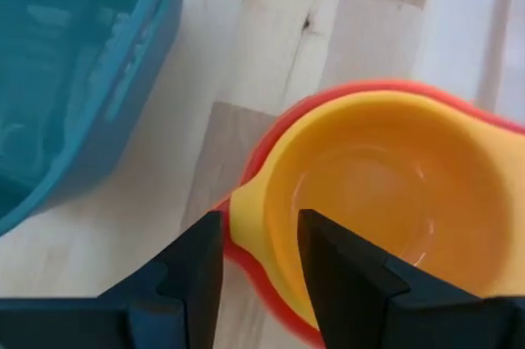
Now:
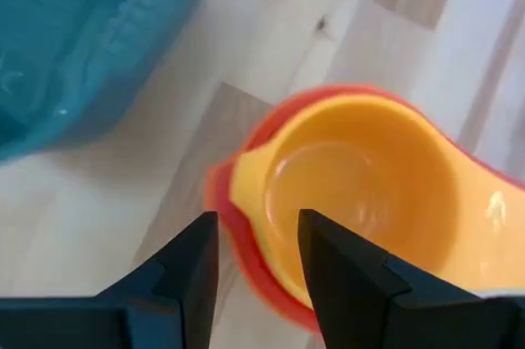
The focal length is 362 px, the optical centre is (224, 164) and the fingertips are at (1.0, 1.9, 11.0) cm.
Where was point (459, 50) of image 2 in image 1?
[455, 22]
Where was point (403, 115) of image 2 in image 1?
[412, 103]
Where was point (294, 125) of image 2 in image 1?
[293, 138]
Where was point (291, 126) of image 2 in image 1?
[291, 139]
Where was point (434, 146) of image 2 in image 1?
[454, 126]
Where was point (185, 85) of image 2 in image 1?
[179, 111]
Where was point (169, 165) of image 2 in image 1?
[179, 199]
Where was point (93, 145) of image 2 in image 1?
[98, 190]
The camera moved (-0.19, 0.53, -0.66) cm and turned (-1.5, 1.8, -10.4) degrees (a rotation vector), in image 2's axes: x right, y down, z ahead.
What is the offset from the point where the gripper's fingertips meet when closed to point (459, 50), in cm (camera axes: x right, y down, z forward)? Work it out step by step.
Match in image 1: (455, 22)
Lens distortion: small
With the camera's turn undone = (455, 22) rotated by (1.5, -1.8, 10.4) degrees = (464, 57)
Parallax in y = 57 − 50 = 7 px, too small to triangulate
Depth by eye ≈ 19.8 cm
Right of the camera ≈ 13.1 cm
Down from the camera ≈ -6.3 cm
Offset = (right, down, depth) − fingertips = (13.1, -6.3, 19.8) − (1.0, 1.9, 11.0) = (12.1, -8.2, 8.8) cm
Is that point where the fingertips would close? no
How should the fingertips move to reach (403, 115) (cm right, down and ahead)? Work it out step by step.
Match in image 1: (412, 103)
Lens distortion: small
With the camera's turn undone = (412, 103) rotated by (1.5, -1.8, 10.4) degrees = (407, 128)
Parallax in y = 128 − 115 = 13 px
Pixels from centre = 128 − 164 = -36 px
Depth = (focal length × move down − pixels from centre × move ahead) ÷ parallax = (362 × 0.53 − (-36) × (-0.66)) ÷ 13 = (191.86 − 23.76) ÷ 13 = 168.1 ÷ 13 = 12.9 cm
Right of the camera = (x − centre x) × depth ÷ focal length = (403 − 224) × 12.9 ÷ 362 = 6.4 cm
Down from the camera = (y − centre y) × depth ÷ focal length = (115 − 164) × 12.9 ÷ 362 = -1.7 cm
Offset = (right, down, depth) − fingertips = (6.4, -1.7, 12.9) − (1.0, 1.9, 11.0) = (5.4, -3.6, 1.9) cm
Is that point where the fingertips would close? no
